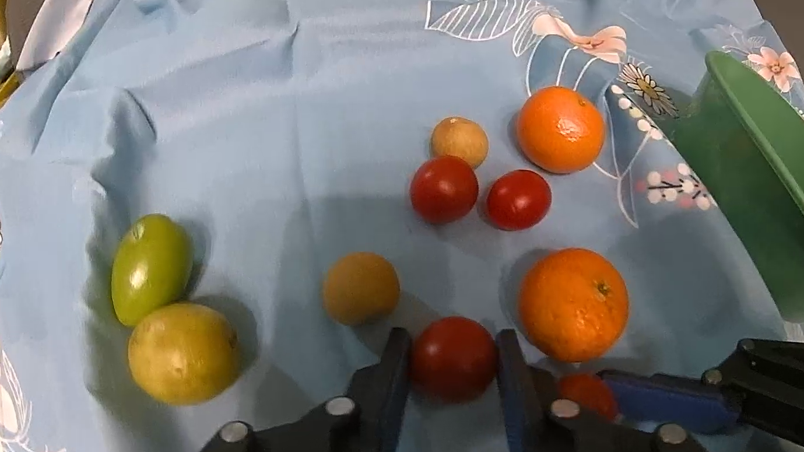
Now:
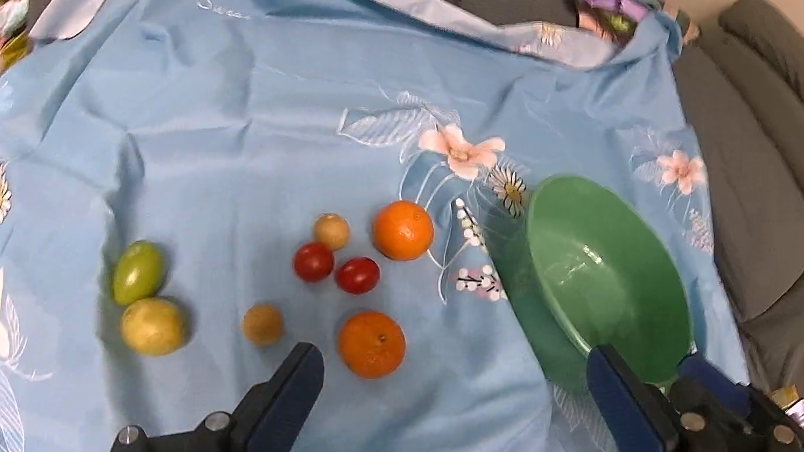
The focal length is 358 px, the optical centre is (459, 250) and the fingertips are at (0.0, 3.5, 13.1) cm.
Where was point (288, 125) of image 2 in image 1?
[354, 26]
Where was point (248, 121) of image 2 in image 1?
[295, 28]
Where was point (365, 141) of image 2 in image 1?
[464, 35]
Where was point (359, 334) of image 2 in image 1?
[566, 288]
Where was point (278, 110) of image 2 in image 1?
[335, 11]
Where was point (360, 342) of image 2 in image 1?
[575, 298]
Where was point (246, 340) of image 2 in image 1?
[352, 340]
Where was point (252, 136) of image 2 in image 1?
[304, 47]
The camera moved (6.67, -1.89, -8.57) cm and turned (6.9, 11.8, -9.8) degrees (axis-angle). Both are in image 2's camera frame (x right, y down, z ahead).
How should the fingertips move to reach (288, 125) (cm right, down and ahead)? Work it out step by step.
Same point in image 1: (354, 26)
Lens distortion: too large to triangulate
Depth by eye ≈ 26.2 cm
Right of the camera ≈ -14.3 cm
Down from the camera ≈ -10.5 cm
Offset = (right, down, depth) - fingertips = (-14.3, -10.5, 26.2) - (0.0, 3.5, 13.1) = (-14.3, -14.0, 13.1) cm
Between the fingers? no
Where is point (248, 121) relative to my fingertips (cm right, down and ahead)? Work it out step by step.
Same point in image 1: (295, 28)
Lens distortion: too large to triangulate
Depth by eye ≈ 23.9 cm
Right of the camera ≈ -17.0 cm
Down from the camera ≈ -10.4 cm
Offset = (right, down, depth) - fingertips = (-17.0, -10.4, 23.9) - (0.0, 3.5, 13.1) = (-17.0, -13.9, 10.8) cm
Between the fingers? no
